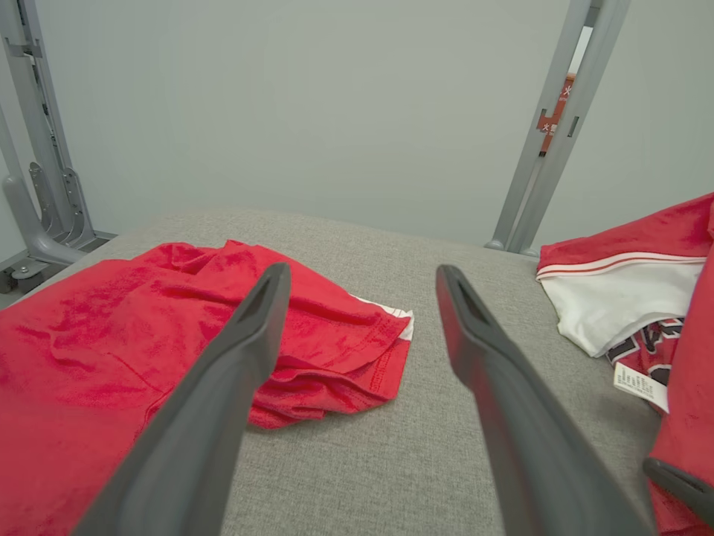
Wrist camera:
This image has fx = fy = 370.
Query: Range to the spot at (561, 425)? Reply in plain English.
Result: I'd say 62 mm.
Query: Range to the spot at (111, 459)? Reply in plain English.
Result: I'd say 154 mm.
Query: Range to the spot at (382, 406)? Reply in plain English.
Result: I'd say 235 mm.
Query: Range to the spot at (638, 228)? Reply in plain English.
Result: I'd say 336 mm.
Query: Range to the spot at (604, 317)? Reply in plain English.
Result: I'd say 298 mm.
Query: Range to the spot at (434, 53)? Reply in plain English.
Result: I'd say 603 mm.
Query: Estimate the distance between the camera and the spot at (399, 366). Reply in plain English.
Result: Approximately 260 mm.
